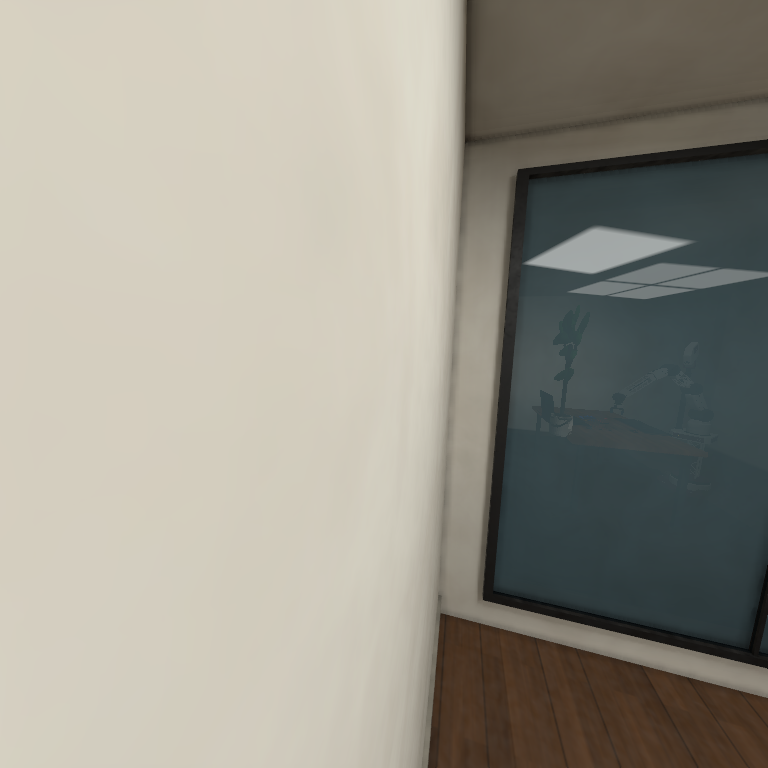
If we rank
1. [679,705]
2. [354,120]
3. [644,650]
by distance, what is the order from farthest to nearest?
1. [644,650]
2. [679,705]
3. [354,120]

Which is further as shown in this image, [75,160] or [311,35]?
[311,35]

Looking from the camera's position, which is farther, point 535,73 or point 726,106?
point 726,106

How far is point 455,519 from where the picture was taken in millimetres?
1672

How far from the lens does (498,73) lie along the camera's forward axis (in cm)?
106.5

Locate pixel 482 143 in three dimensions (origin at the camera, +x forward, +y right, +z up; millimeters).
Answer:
(1406, 481, 1175)

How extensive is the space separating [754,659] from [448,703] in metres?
1.428

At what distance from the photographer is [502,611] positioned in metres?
1.665

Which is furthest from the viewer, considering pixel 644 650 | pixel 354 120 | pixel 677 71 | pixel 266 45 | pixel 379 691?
pixel 644 650

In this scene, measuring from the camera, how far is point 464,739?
1.201 metres

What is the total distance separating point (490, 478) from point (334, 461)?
1.664 metres

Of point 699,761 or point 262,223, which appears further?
point 699,761

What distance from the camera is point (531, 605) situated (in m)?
1.567

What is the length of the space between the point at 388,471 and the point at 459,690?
184.0 cm

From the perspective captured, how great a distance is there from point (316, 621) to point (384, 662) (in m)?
0.209

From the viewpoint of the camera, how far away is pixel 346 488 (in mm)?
138

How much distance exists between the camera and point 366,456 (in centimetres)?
16.6

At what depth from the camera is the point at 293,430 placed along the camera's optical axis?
0.090 m

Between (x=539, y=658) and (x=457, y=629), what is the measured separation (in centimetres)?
42.4

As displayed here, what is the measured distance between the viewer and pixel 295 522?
0.095m

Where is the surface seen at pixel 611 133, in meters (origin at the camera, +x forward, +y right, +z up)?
(1.272, 1.006, 1.108)

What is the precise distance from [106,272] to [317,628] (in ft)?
0.452

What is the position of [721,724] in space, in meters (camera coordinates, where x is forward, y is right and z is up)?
(1.272, 1.493, -1.506)
